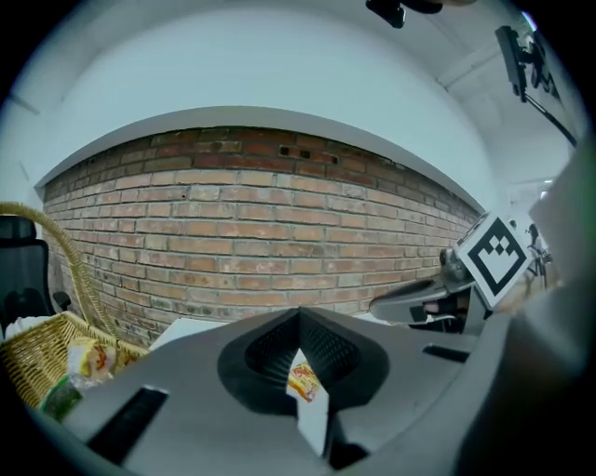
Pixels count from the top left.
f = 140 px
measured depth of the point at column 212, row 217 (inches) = 17
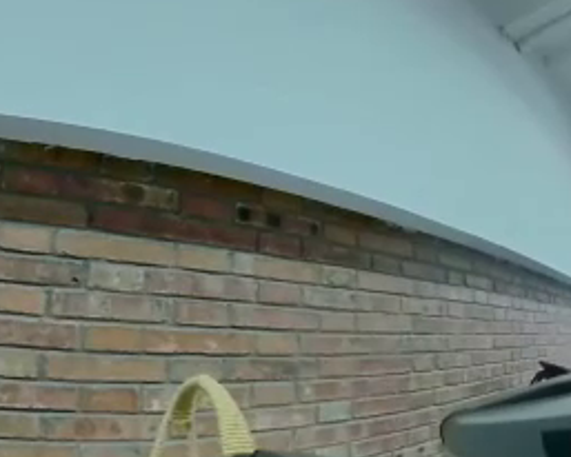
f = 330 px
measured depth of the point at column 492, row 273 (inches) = 52
